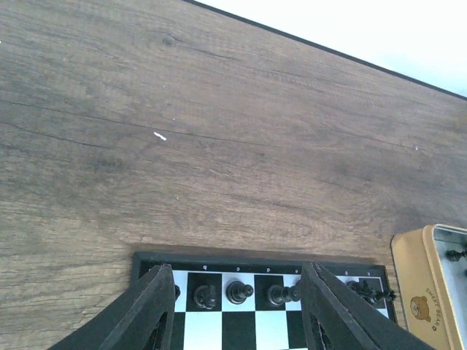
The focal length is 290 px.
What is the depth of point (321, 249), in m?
0.329
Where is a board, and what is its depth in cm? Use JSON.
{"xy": [253, 324], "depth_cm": 25.1}
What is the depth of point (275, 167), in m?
0.352
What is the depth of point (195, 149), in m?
0.320
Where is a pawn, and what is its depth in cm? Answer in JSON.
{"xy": [237, 292], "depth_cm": 24.8}
